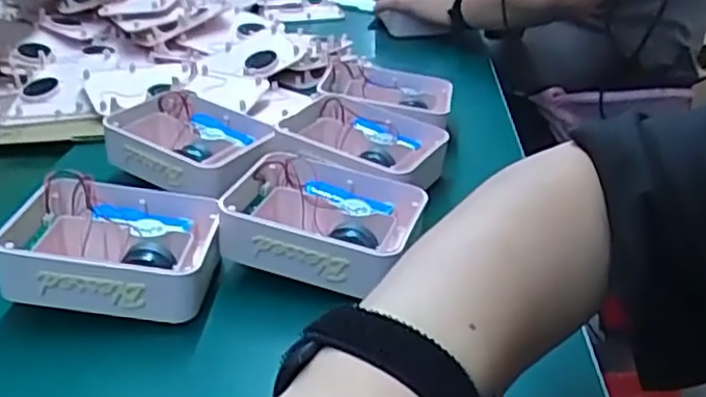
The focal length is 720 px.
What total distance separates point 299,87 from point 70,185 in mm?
386

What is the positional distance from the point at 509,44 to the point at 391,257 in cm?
55.9

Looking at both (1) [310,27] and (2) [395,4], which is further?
(1) [310,27]

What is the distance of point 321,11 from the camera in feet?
3.69

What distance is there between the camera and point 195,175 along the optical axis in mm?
569

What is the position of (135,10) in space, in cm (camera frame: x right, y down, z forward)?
(-27.7, -23.9, 91.6)

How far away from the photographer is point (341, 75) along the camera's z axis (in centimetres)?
71.7

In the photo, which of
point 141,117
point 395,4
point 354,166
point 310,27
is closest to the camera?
point 354,166

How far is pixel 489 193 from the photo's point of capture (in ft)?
1.06

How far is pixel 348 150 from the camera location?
22.49 inches

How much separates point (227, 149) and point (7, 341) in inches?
8.63

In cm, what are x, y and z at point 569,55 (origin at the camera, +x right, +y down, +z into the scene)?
(29.3, -19.3, 97.3)

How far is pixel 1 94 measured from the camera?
0.86 m

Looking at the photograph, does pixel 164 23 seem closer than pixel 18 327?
No

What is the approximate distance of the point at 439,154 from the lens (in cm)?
59.0

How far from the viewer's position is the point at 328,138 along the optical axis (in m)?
0.58

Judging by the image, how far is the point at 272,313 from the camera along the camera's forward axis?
0.47 m

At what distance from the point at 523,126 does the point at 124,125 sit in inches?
21.65

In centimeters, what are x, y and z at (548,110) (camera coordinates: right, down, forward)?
(26.2, -11.7, 96.2)

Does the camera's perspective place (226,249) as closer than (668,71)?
Yes

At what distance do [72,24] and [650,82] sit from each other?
0.75 metres

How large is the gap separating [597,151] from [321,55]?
589mm

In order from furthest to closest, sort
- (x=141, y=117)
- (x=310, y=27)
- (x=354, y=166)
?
(x=310, y=27)
(x=141, y=117)
(x=354, y=166)
